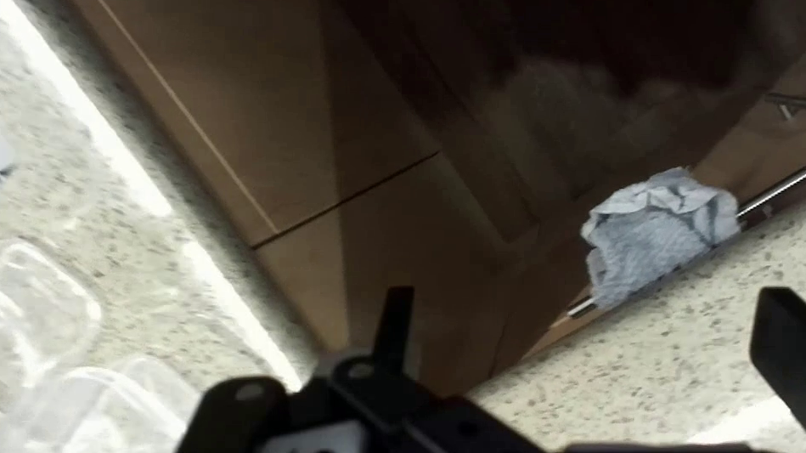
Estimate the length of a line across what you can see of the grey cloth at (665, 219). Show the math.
True size ≈ 12.4 cm
Opposite edges: (587, 265), (718, 188)
Apparent size = √((718 − 587)² + (265 − 188)²) = 152 px
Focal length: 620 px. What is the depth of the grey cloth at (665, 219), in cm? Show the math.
Distance = focal length × true size / apparent size = 620 × 12.4 / 152 = 50.6 cm
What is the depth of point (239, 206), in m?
0.532
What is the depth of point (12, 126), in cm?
45.2
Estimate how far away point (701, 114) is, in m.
1.164
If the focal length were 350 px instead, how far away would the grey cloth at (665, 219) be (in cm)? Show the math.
Distance = focal length × true size / apparent size = 350 × 12.4 / 152 = 28.6 cm
